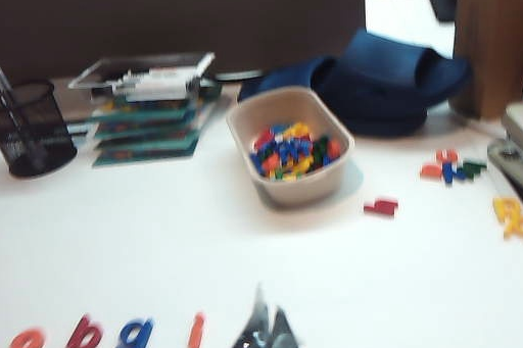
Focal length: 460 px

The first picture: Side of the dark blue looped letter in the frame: left.
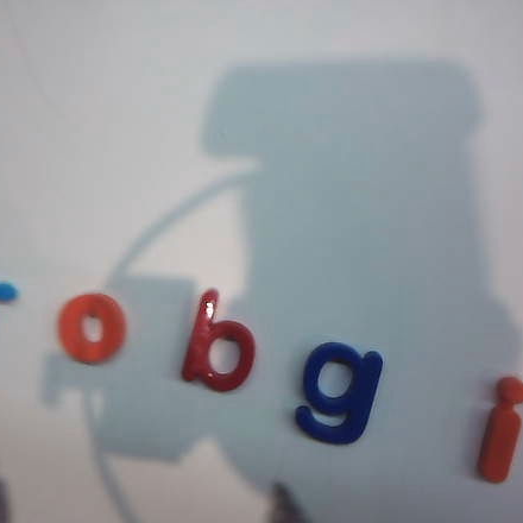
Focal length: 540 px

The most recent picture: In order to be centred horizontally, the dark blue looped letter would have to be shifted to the left.
